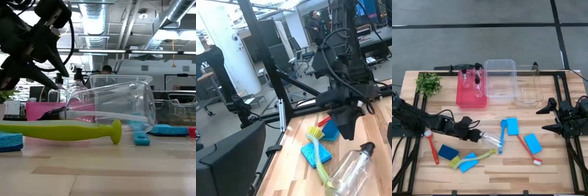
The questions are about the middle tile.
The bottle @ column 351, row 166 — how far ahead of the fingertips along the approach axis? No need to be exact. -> Approximately 22 cm.
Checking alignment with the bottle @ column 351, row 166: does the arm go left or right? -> Right.
